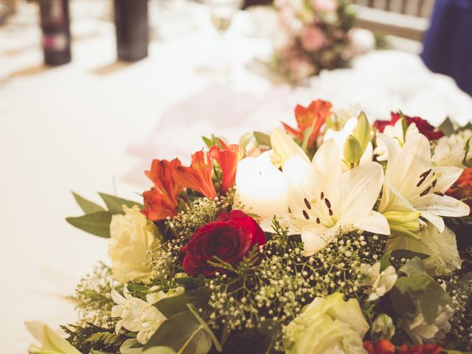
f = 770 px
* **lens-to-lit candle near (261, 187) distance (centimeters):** 80
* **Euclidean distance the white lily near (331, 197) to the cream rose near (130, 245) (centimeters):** 23
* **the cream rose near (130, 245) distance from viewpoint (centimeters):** 84
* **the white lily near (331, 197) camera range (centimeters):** 79
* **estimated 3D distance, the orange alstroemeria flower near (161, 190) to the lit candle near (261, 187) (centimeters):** 11
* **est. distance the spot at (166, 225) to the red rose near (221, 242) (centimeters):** 11
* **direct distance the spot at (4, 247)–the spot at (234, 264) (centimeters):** 46
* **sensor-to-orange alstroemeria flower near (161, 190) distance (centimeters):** 83
